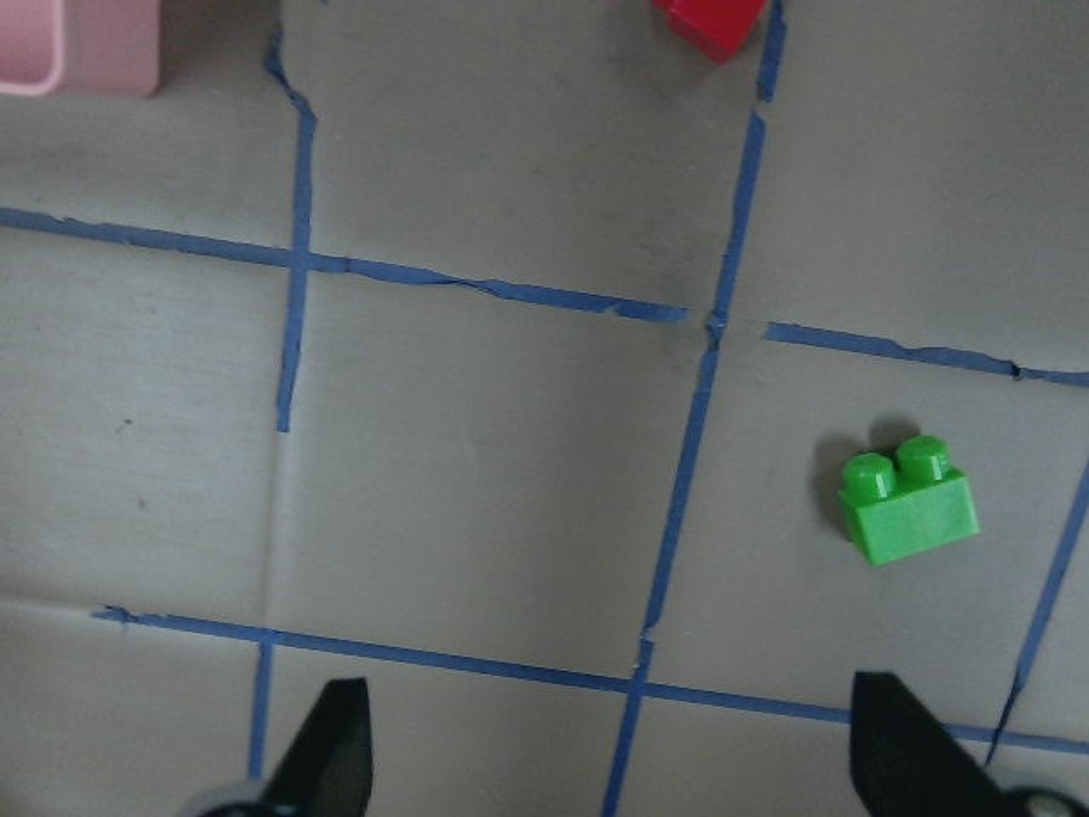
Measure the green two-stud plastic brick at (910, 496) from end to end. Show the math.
Physical size ≈ 6.7 cm
Edge pixels: (846, 517), (967, 479)
Size in pixels = √((967 − 846)² + (517 − 479)²) = 127 px
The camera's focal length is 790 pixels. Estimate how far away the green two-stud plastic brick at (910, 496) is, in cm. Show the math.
Depth = focal length × physical size / size in pixels = 790 × 6.7 / 127 = 41.7 cm
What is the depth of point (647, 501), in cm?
47.1
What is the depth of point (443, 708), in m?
0.51
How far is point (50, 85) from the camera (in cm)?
32.2
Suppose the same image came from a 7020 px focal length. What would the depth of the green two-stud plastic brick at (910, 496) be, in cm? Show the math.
Depth = focal length × physical size / size in pixels = 7020 × 6.7 / 127 = 370.3 cm
